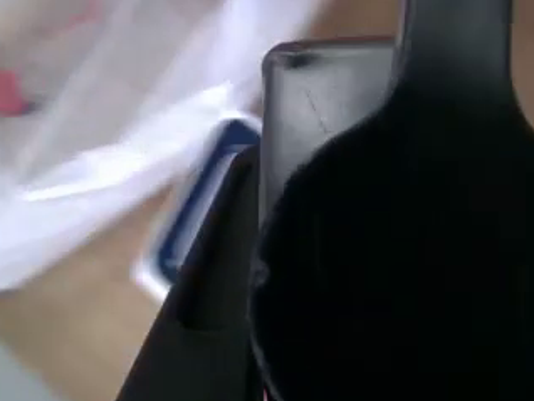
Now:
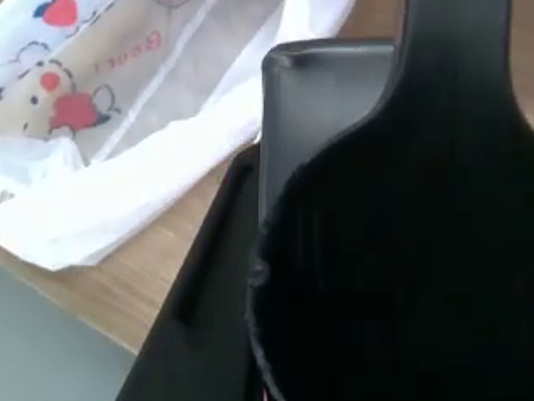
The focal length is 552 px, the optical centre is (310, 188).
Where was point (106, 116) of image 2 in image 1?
[34, 104]
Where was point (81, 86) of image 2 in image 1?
[7, 60]
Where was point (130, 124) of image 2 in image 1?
[62, 118]
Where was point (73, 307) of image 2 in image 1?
out of view
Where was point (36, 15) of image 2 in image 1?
out of view
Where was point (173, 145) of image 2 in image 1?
[81, 182]
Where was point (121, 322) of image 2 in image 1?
[38, 368]
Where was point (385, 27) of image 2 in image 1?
[374, 20]
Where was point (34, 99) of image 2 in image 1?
out of view
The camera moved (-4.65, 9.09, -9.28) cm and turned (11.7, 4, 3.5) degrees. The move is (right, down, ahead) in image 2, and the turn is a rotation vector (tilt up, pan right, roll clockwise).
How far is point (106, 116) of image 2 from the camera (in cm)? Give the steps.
Match in image 1: (34, 104)
Lens distortion: small
Without the rotation = (34, 104) rotated by (-11.7, -4, -3.5) degrees = (-15, 235)
Parallax in x = -15 − 106 = -121 px
Pixels from centre = -15 − 310 = -325 px
Depth = (focal length × move right − pixels from centre × move ahead) / parallax = (552 × (-4.65) − (-325) × (-9.28)) / (-121) = (-2566.8 − 3016) / (-121) = -5582.8 / (-121) = 46.1 cm
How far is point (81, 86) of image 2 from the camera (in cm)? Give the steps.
Match in image 1: (7, 60)
Lens distortion: small
Without the rotation = (7, 60) rotated by (-11.7, -4, -3.5) degrees = (-42, 192)
Parallax in x = -42 − 81 = -123 px
Pixels from centre = -42 − 310 = -352 px
Depth = (focal length × move right − pixels from centre × move ahead) / parallax = (552 × (-4.65) − (-352) × (-9.28)) / (-123) = (-2566.8 − 3266.56) / (-123) = -5833.36 / (-123) = 47.4 cm
